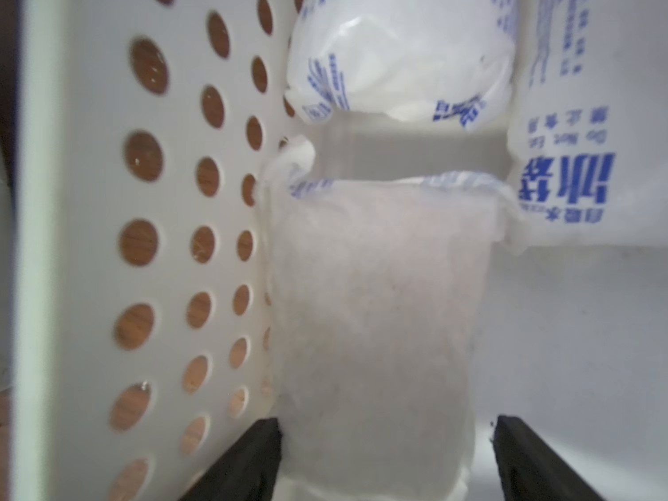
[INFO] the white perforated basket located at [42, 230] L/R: left
